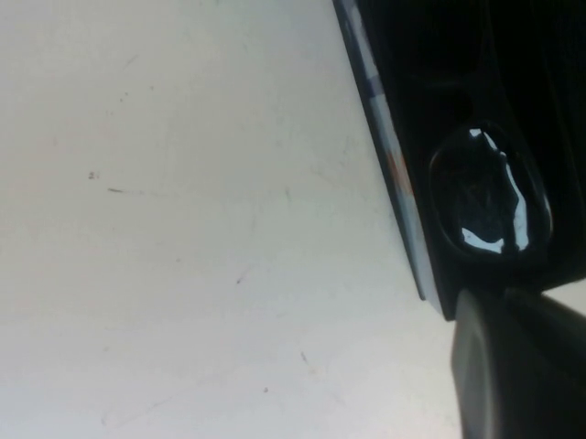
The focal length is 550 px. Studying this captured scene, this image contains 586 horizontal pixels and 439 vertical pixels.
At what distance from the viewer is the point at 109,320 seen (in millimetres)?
251

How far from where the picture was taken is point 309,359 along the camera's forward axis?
0.26 m

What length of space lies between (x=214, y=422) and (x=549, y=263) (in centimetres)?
16.2

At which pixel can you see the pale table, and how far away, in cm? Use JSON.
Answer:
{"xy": [183, 230], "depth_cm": 24.6}

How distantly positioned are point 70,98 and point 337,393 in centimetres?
17.5

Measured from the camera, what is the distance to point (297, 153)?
0.789 feet

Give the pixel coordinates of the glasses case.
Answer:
[396,174]

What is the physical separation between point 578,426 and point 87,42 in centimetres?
22.6

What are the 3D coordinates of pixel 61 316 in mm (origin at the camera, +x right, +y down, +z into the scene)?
(-103, 38, 251)

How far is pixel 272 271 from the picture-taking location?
0.25 meters

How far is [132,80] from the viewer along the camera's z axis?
0.23 metres

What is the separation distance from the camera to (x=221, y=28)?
232 mm

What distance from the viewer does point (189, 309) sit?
0.824 feet

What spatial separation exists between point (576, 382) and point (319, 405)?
19.0cm

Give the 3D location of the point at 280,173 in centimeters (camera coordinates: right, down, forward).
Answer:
(-0.5, -2.5, 24.2)

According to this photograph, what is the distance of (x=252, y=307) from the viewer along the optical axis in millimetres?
252
